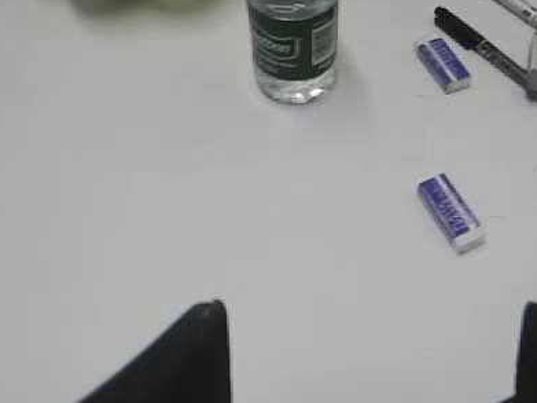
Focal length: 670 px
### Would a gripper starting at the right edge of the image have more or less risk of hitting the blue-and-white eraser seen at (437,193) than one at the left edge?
More.

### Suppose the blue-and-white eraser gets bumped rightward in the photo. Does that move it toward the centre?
No.

